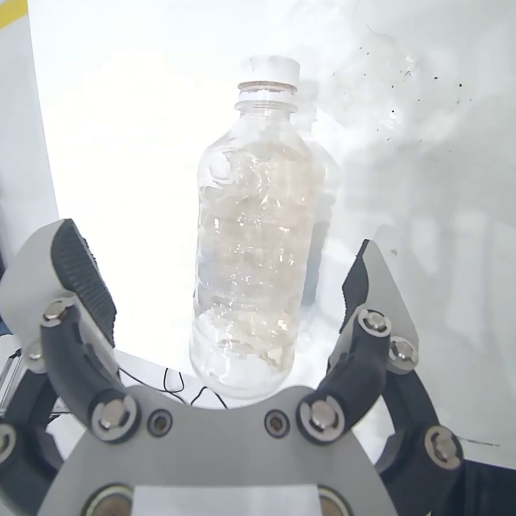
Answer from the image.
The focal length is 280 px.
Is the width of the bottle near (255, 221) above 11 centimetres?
Nope

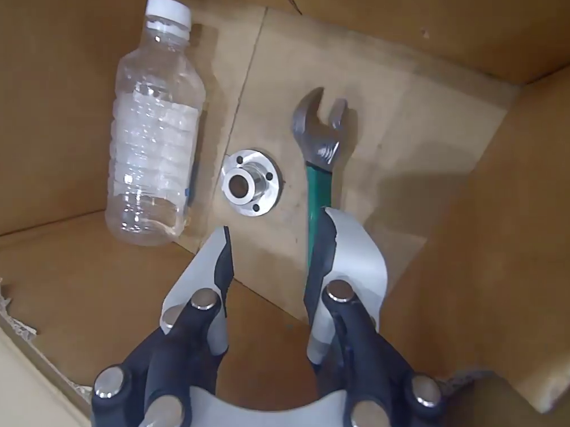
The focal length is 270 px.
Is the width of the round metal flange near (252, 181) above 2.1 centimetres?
Yep

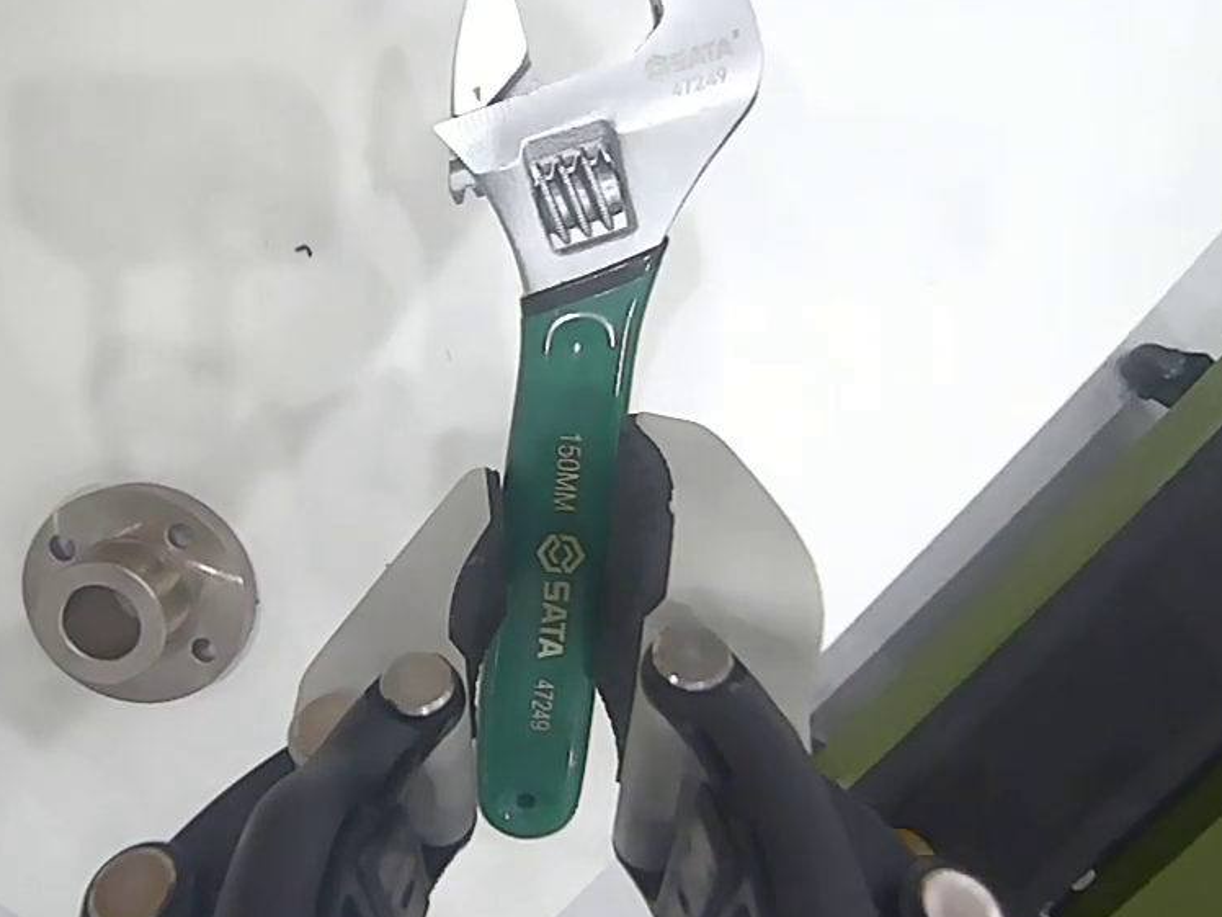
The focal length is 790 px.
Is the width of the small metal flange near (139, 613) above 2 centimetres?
Yep

